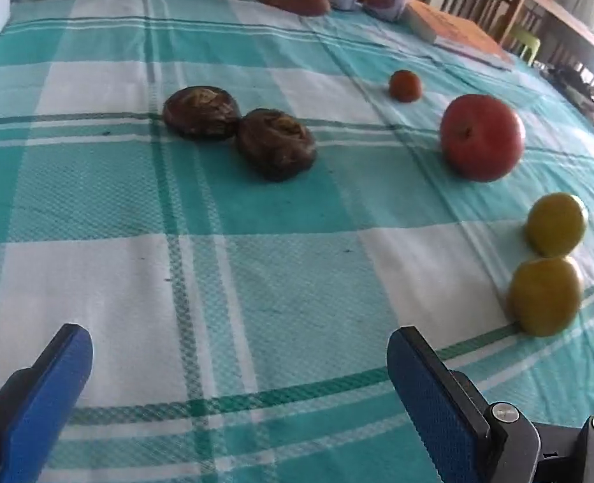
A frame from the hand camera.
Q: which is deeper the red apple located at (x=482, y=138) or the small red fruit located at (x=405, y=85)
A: It's the small red fruit.
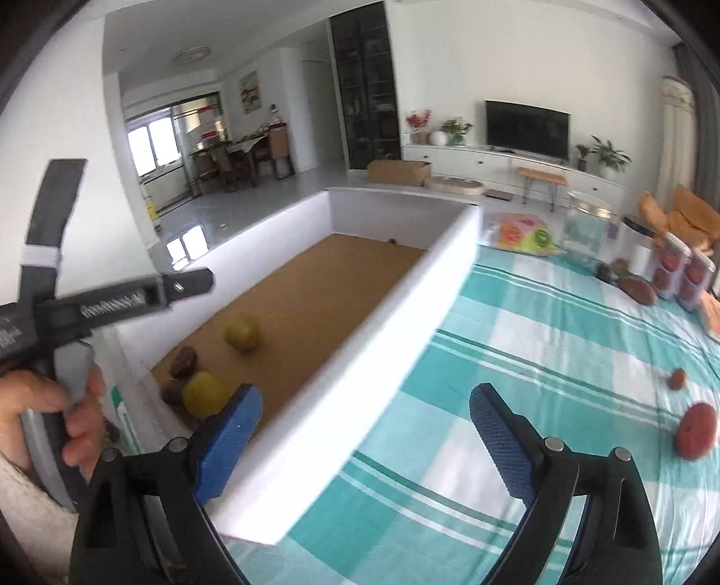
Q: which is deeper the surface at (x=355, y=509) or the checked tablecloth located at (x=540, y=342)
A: It's the checked tablecloth located at (x=540, y=342).
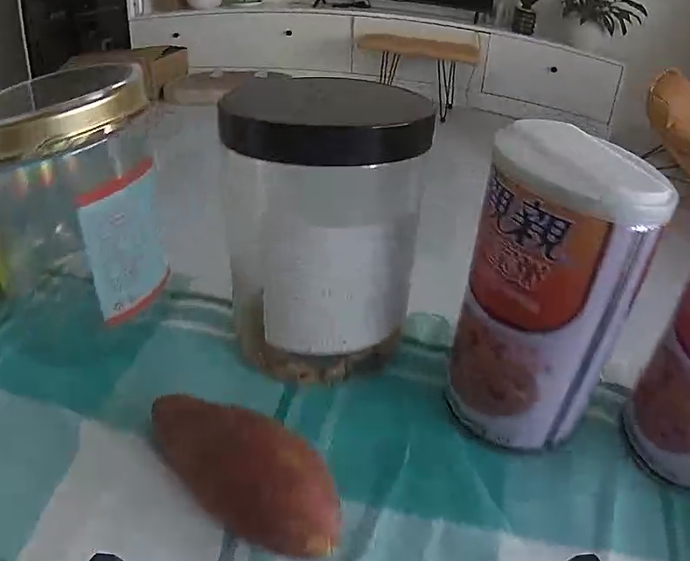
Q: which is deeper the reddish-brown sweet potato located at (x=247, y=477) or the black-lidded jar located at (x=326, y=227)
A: It's the black-lidded jar.
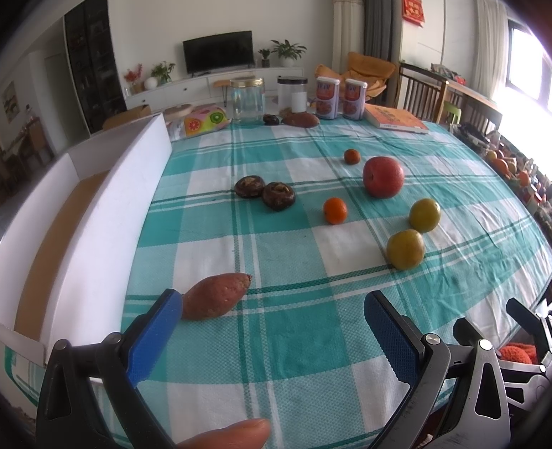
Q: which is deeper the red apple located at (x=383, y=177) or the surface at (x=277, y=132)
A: It's the surface at (x=277, y=132).
